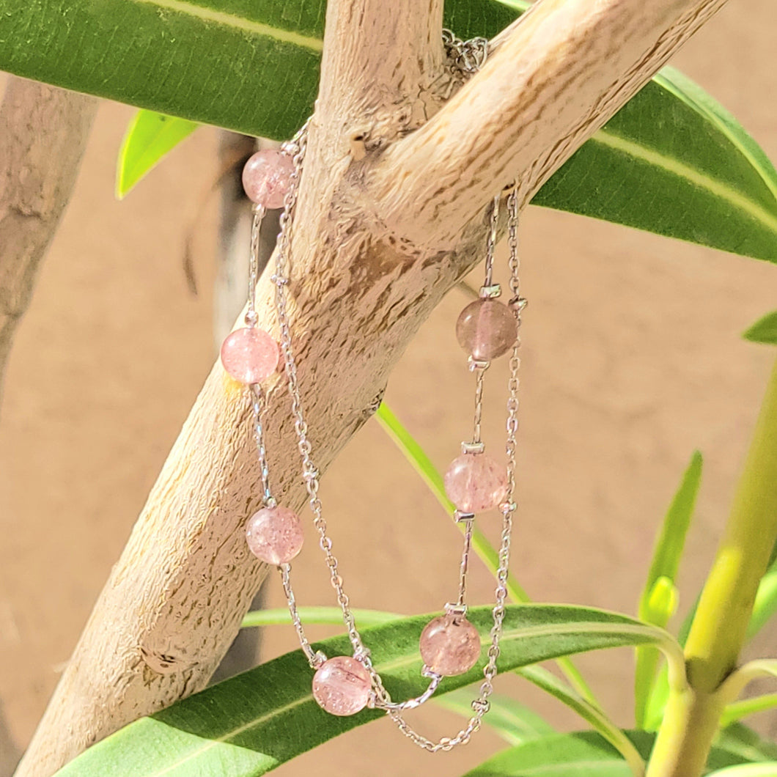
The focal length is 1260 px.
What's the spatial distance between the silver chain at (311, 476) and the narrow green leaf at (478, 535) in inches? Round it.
2in
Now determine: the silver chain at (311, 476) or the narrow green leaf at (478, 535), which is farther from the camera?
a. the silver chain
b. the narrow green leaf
b
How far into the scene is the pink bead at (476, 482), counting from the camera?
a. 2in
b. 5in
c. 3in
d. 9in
b
